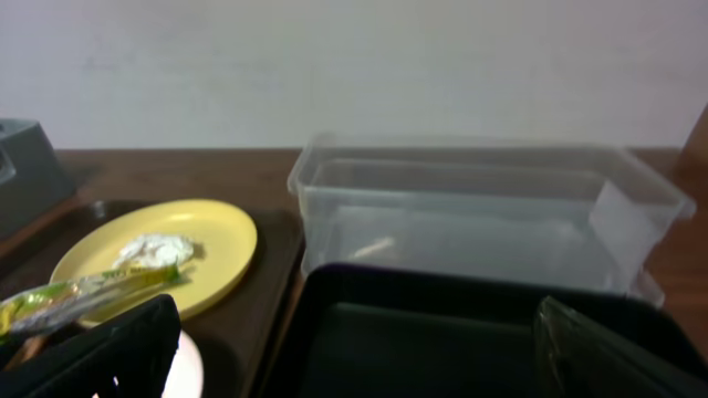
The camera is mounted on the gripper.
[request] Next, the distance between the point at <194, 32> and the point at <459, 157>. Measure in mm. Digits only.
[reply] 429
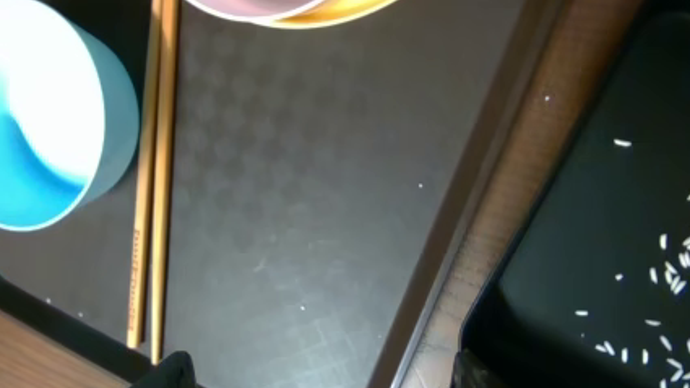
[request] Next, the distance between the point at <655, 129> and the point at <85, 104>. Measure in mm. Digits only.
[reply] 291
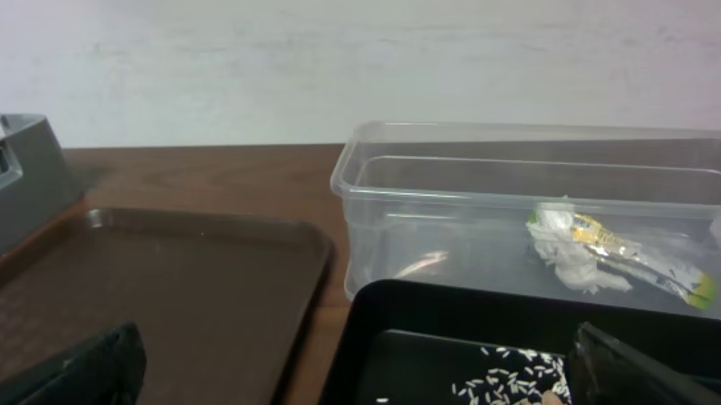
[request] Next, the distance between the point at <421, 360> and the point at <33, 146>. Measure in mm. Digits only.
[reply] 462
